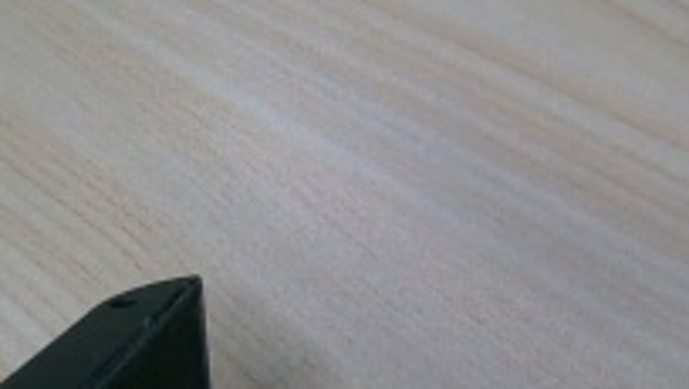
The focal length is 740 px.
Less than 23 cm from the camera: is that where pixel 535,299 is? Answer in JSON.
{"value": true}
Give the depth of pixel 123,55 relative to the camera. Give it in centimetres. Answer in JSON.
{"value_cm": 14.5}
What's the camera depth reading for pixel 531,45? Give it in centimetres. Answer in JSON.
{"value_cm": 13.6}
